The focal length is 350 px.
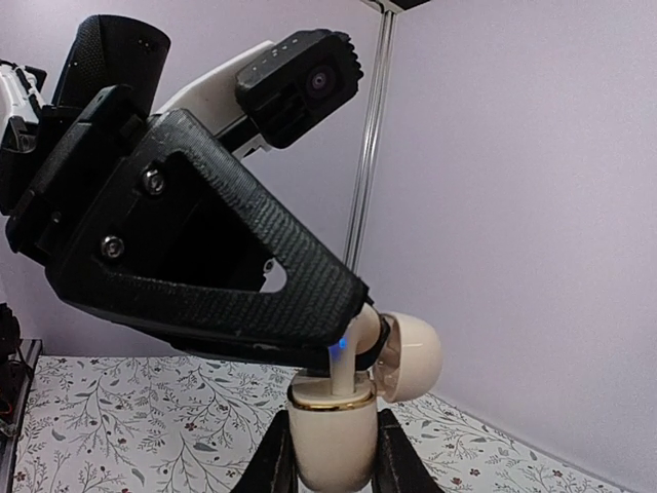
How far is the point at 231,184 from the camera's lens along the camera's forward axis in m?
0.08

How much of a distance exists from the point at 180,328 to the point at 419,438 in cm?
53.9

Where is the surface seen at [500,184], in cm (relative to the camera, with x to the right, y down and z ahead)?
(32.7, -11.5, 60.9)

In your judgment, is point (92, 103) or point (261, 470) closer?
point (261, 470)

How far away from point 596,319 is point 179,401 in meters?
0.68

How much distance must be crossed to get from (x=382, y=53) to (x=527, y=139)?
507 millimetres

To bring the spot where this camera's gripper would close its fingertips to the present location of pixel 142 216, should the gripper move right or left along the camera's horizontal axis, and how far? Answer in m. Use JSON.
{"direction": "left", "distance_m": 0.052}

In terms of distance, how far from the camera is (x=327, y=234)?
889mm

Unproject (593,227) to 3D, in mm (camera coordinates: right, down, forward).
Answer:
(430, -28, 458)

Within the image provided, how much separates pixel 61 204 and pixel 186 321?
5.7 centimetres

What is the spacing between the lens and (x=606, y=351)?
41.4cm

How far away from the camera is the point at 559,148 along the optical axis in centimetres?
51.1

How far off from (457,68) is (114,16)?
2.479 feet

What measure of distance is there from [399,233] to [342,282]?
0.76 metres

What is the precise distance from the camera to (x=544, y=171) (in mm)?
535

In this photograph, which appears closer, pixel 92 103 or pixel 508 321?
pixel 92 103

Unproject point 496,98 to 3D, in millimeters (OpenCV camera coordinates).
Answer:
(341, -299, 618)

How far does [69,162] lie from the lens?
0.08 metres

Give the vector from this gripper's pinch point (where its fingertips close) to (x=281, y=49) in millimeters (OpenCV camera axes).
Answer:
(-21, -131, 32)

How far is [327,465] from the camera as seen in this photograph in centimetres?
6.8

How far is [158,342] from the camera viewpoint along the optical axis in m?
0.67

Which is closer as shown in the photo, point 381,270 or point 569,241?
point 569,241

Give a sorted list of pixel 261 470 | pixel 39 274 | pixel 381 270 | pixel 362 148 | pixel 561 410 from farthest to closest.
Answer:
pixel 362 148 > pixel 381 270 > pixel 39 274 > pixel 561 410 > pixel 261 470

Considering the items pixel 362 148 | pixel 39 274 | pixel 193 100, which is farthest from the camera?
pixel 362 148

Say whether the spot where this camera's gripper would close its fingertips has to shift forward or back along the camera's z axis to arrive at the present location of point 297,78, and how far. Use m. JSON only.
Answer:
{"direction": "forward", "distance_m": 0.033}

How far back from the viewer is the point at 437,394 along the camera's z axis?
0.67 metres

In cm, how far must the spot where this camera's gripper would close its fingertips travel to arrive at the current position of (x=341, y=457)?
2.6
